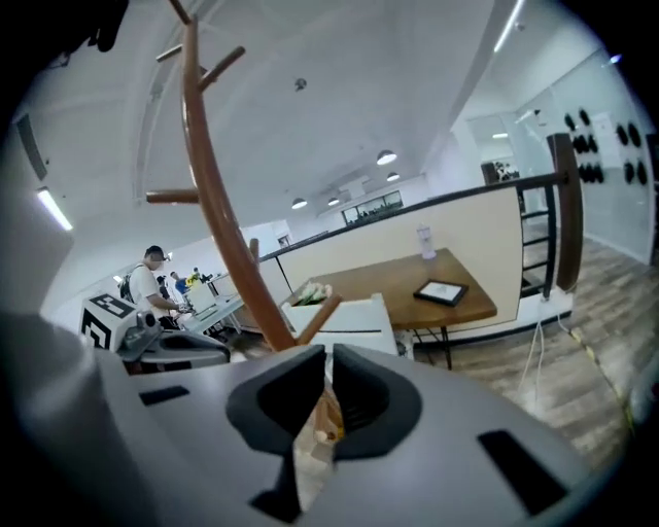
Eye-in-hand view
Q1. Roughly how far is the point at (428, 292) from the point at (455, 144) in the actual scene, in cm?
A1. 361.9cm.

Q2. Compute the depth of the point at (212, 283) in camera coordinates. Give it in cm.
A2. 217.2cm.

Q3. Given the point at (455, 144) and the point at (428, 292), return the one closer to the camera.
A3. The point at (428, 292).

Q4. What is the direct line distance between the point at (212, 283) and the point at (442, 226), in cm?
A4. 298.7cm.

Q5. Say how much deeper the point at (250, 168) sits than the point at (413, 291). Give it in cm.
A5. 281.5cm.

Q6. Which is farther from the spot the photo was taken from, the point at (347, 259) or the point at (442, 226)?
A6. The point at (347, 259).

Q7. Checking: how far is the point at (413, 291) from the point at (347, 259), in cm?
A7. 60.6cm.

